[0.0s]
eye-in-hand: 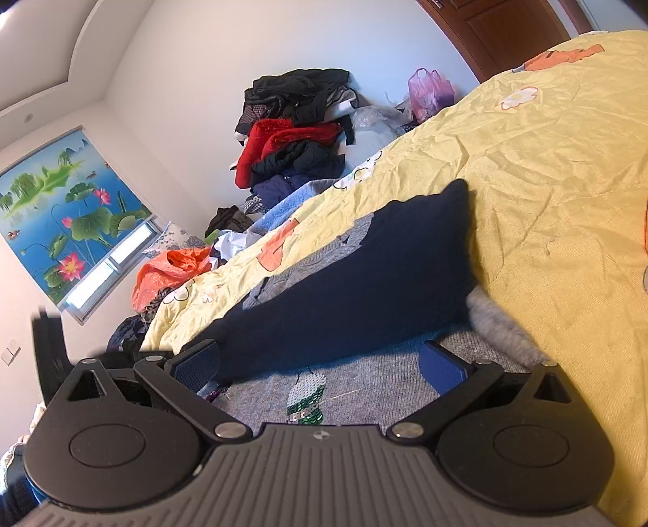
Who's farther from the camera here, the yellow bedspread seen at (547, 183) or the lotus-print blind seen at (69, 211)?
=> the lotus-print blind
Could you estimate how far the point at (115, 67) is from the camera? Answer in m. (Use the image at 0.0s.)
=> 1.96 metres
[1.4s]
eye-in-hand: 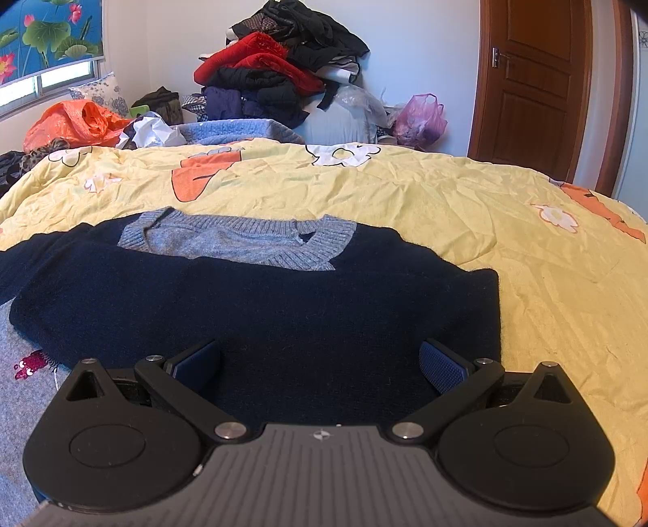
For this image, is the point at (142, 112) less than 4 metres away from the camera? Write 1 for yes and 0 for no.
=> 1
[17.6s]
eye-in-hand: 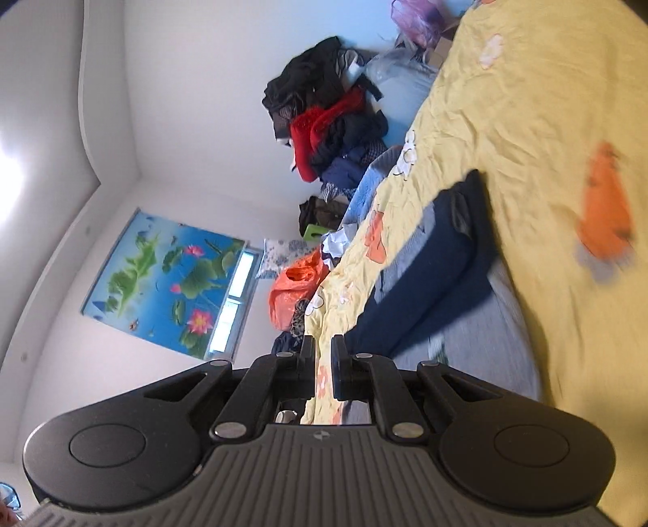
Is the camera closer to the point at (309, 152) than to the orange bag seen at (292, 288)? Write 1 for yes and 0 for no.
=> 0
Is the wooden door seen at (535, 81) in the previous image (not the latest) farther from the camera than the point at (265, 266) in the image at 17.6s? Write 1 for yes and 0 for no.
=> 0
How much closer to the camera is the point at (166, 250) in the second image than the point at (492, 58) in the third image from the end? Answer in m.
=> 1.15 metres
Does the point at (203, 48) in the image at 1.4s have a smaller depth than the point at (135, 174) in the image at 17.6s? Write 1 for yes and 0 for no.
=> 1
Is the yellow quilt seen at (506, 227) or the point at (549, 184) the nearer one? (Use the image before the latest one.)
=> the yellow quilt seen at (506, 227)
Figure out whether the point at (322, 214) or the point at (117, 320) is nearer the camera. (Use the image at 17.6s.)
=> the point at (117, 320)
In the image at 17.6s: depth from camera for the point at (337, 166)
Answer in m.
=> 1.63 metres
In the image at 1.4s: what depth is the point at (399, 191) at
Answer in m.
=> 0.28 metres
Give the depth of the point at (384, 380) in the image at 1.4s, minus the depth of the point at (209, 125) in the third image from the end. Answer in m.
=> -2.13 metres
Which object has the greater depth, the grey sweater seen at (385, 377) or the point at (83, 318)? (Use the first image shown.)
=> the point at (83, 318)
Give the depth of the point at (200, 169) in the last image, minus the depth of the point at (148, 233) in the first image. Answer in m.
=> 0.50 metres
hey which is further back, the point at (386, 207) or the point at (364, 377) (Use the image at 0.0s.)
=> the point at (386, 207)
